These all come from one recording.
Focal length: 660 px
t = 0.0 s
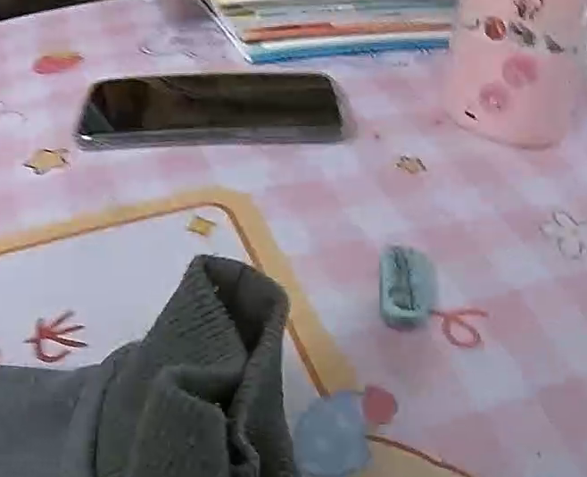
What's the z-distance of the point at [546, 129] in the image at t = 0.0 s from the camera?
approx. 39.1 centimeters

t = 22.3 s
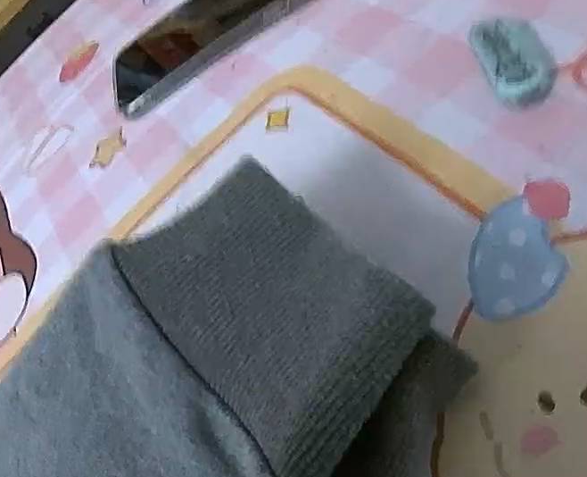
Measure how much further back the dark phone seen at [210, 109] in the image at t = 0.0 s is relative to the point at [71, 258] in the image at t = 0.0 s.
approx. 9.3 centimeters

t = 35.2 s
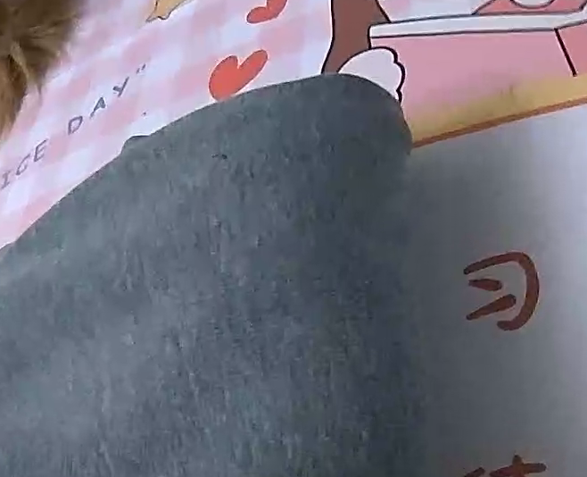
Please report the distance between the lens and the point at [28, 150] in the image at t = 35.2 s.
approx. 41.0 centimeters

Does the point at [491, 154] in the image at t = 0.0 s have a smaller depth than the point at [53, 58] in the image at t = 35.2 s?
yep

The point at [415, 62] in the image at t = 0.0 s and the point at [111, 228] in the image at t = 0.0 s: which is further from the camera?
the point at [415, 62] in the image at t = 0.0 s

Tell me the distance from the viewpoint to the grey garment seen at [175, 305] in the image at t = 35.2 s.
approx. 13.7 centimeters

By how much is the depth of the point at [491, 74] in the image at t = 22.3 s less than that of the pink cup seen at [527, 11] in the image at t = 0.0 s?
12.2 centimeters

